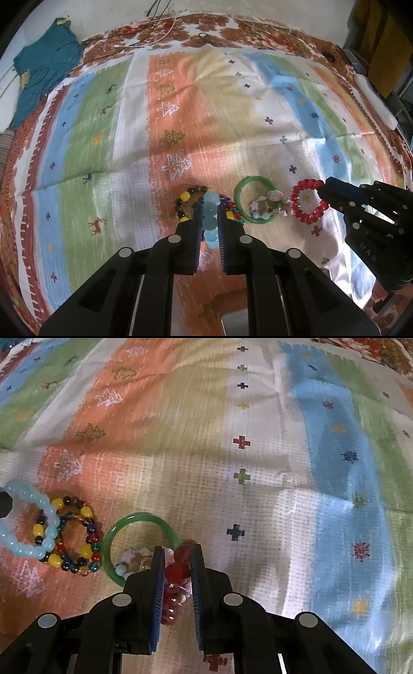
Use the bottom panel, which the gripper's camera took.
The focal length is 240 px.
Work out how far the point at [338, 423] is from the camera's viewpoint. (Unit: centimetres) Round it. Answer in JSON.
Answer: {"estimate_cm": 30}
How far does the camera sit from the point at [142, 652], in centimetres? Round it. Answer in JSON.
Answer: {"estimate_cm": 7}
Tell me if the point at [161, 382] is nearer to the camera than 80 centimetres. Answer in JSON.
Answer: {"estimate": true}
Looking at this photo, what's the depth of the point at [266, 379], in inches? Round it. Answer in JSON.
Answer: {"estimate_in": 13}
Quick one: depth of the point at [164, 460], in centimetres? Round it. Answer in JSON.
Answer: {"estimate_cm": 24}
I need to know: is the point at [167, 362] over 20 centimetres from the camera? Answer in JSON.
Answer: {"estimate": true}
